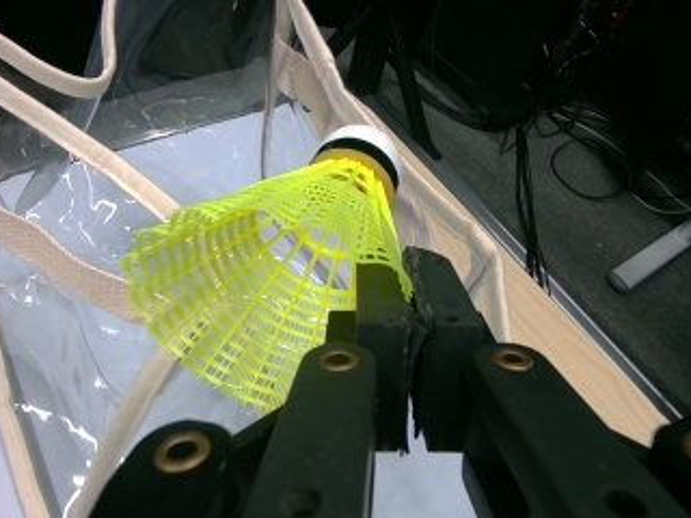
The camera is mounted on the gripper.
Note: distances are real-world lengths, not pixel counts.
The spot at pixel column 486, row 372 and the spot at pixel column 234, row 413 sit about 283 mm from each other.
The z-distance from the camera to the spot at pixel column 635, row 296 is 1272 mm.
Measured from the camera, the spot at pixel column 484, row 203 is 1393 mm away.
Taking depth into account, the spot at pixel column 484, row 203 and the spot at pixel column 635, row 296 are 489 mm apart.
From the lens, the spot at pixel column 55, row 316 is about 331 mm away.
